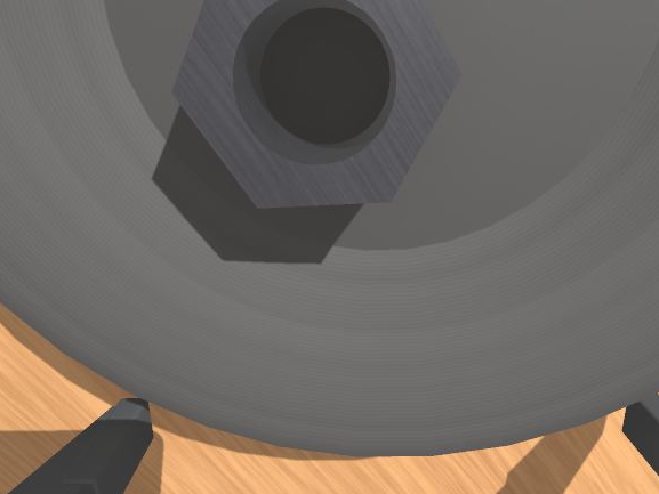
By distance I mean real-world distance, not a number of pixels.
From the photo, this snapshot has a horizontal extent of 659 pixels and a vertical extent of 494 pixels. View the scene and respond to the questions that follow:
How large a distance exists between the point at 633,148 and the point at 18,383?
0.506 feet

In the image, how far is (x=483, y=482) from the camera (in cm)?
13.0

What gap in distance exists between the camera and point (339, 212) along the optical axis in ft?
0.332

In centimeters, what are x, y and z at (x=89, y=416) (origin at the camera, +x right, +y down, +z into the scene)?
(-6.4, 4.5, 13.1)

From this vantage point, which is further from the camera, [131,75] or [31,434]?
[31,434]

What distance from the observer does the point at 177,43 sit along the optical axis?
0.091m

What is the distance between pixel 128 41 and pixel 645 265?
0.108 metres

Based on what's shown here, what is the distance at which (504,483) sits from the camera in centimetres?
13.0

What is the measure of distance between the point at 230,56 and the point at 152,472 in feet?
0.385

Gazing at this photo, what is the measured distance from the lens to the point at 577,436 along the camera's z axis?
0.402 feet

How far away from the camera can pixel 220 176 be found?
0.328 ft

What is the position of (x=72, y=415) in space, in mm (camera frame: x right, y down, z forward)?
(-69, 45, 131)

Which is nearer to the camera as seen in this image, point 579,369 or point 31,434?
point 579,369

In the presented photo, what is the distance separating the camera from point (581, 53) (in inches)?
3.41

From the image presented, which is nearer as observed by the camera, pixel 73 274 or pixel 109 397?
pixel 73 274

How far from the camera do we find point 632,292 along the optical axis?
91 millimetres

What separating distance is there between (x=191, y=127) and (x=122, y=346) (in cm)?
4.6
